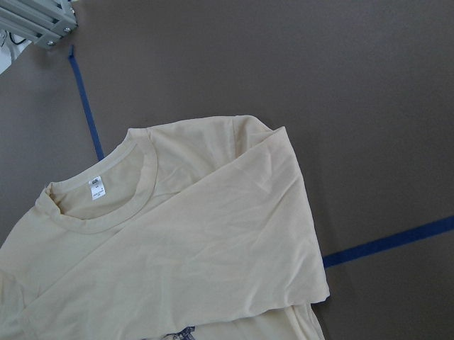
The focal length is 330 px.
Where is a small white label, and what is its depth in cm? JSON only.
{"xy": [96, 185], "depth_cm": 40.5}
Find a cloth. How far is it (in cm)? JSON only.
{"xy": [197, 236], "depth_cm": 32.8}
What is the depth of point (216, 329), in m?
0.327
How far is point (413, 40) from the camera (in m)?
0.269
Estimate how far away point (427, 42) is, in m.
0.265
